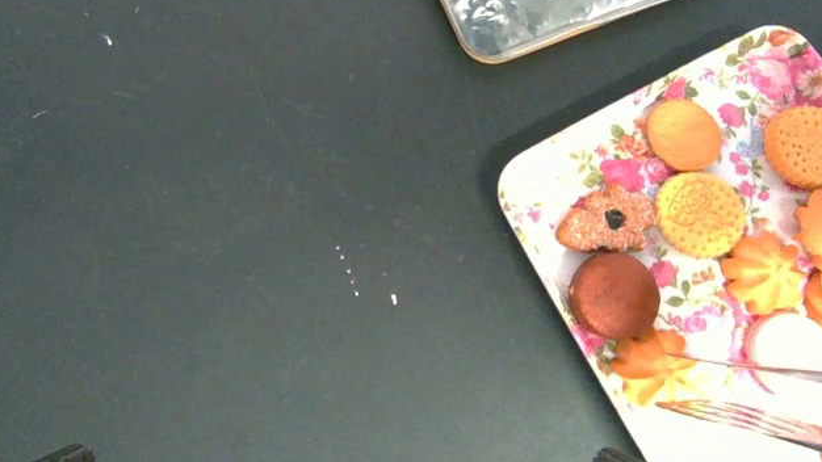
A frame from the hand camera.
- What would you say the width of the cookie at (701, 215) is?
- ~0.049 m.
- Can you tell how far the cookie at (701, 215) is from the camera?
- ~0.311 m.
